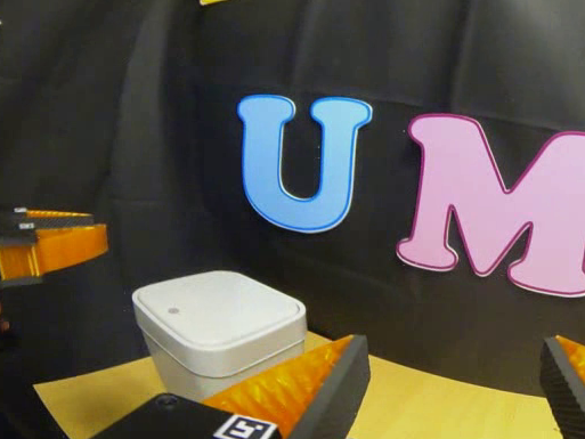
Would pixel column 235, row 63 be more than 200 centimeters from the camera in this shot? no
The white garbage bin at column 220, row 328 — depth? about 47.3 centimeters
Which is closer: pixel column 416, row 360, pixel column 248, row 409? pixel column 248, row 409
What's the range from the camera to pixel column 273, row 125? about 77.9 centimeters
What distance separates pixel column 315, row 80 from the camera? about 69.7 centimeters
